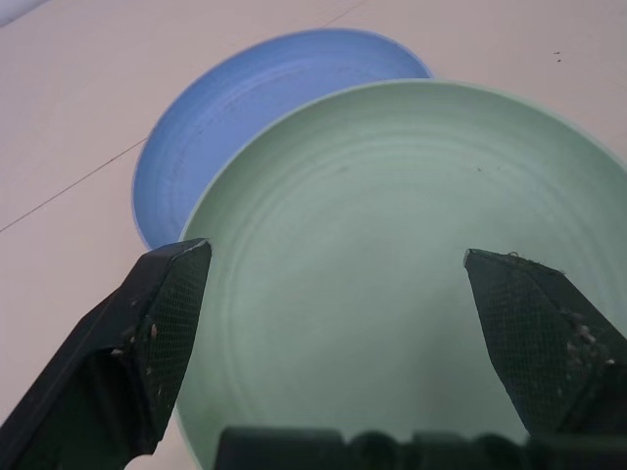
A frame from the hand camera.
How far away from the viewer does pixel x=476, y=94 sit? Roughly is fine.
Around 6 in
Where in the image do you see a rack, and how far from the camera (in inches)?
I can't see the rack here.
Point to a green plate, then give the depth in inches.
x=392, y=275, 7 in
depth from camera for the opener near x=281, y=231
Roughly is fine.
I can't see the opener here.
